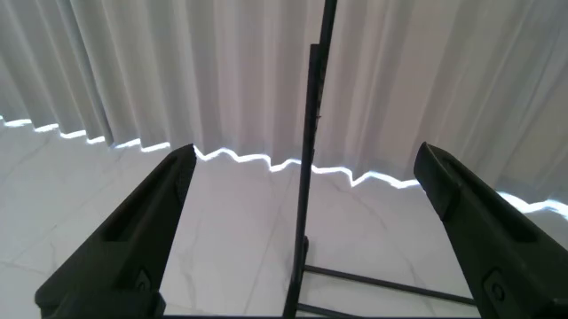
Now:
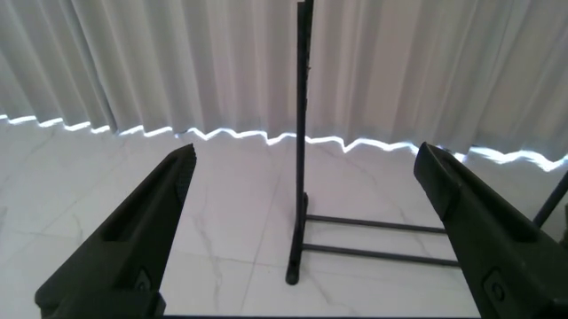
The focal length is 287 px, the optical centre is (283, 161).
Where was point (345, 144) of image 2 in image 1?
[354, 177]
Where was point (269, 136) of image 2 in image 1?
[272, 163]
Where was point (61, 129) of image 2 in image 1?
[56, 137]
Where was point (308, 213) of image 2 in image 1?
[307, 262]
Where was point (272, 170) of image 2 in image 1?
[273, 203]
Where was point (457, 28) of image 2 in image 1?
[489, 66]
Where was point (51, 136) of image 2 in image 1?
[45, 143]
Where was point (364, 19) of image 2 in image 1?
[385, 47]
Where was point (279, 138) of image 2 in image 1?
[283, 165]
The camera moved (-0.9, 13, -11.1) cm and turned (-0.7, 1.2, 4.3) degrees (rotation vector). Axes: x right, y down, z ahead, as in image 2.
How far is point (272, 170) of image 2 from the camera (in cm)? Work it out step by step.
In image 1: (273, 203)
Lens distortion: small
Corrected for the turn = (273, 203) rotated by (0.7, -1.2, -4.3) degrees = (270, 200)
Disparity in y = 200 - 170 = 30 px
Pixels from centre = 200 - 161 = 39 px
Depth = (focal length * move down - pixels from centre * move ahead) / disparity = (287 * 13 - 39 * (-11.1)) / 30 = (3731 - (-432.9)) / 30 = 4163.9 / 30 = 138.8 cm
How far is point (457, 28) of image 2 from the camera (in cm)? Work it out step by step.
In image 1: (489, 66)
Lens distortion: small
Corrected for the turn = (489, 66) rotated by (0.7, -1.2, -4.3) degrees = (473, 49)
Disparity in y = 49 - 28 = 21 px
Pixels from centre = 49 - 161 = -112 px
Depth = (focal length * move down - pixels from centre * move ahead) / disparity = (287 * 13 - (-112) * (-11.1)) / 21 = (3731 - 1243.2) / 21 = 2487.8 / 21 = 118.5 cm
